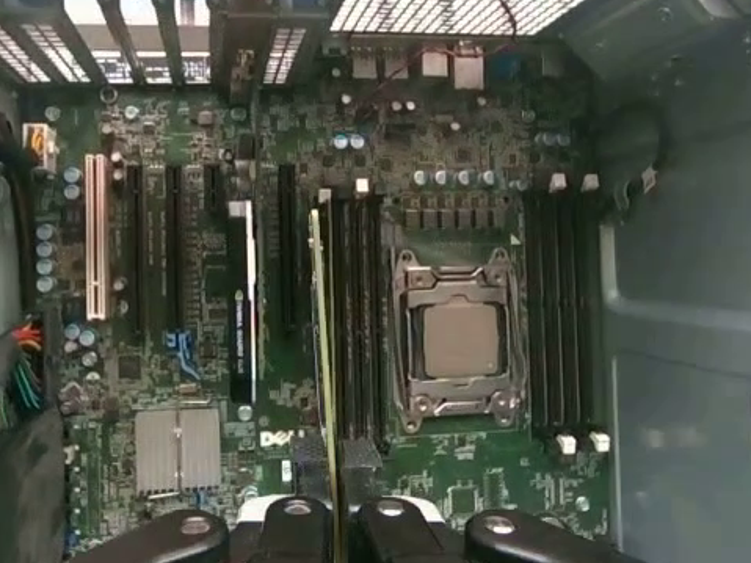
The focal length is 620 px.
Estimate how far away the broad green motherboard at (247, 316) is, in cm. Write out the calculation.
Real size ≈ 29.6 cm
Endpoints: (64, 324), (587, 302)
Size in pixels = √((587 − 64)² + (324 − 302)²) = 523 px
Depth = focal length × real size ÷ size in pixels = 620 × 29.6 ÷ 523 = 35.1 cm
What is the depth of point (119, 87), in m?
0.339
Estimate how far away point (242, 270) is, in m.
0.273
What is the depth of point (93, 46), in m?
0.273
